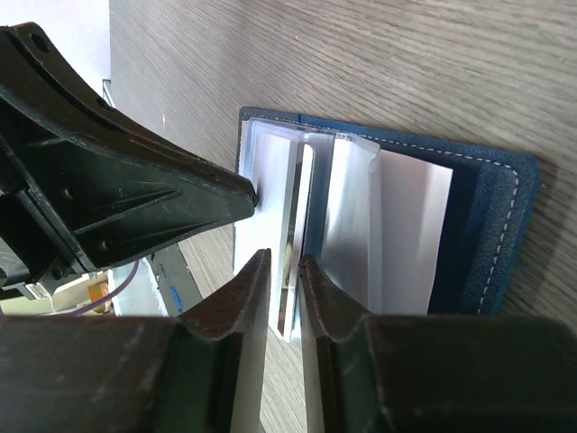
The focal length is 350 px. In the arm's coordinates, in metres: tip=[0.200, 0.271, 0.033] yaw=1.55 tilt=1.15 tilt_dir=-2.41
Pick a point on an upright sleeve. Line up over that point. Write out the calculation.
Upright sleeve: at (297, 193)
Going straight down, the gripper lands at: (319, 253)
Offset right in the image ≈ 0.004 m
Offset up in the image ≈ 0.028 m
Image right, in the arm's axes = (cos(yaw), sin(yaw)) = (cos(1.55), sin(1.55)) = (0.021, 1.000)
Image up, in the arm's axes = (-sin(yaw), cos(yaw)) = (-1.000, 0.021)
Move = offset right × image right + offset up × image up = 0.004 × (0.021, 1.000) + 0.028 × (-1.000, 0.021) = (-0.028, 0.005) m
New position = tip + move = (0.200, 0.271) + (-0.028, 0.005) = (0.172, 0.276) m
Length of the move = √((-0.028)² + 0.005²) = 0.028 m
Lined up already (within 0.02 m)? 0.028 ≥ 0.02, so no
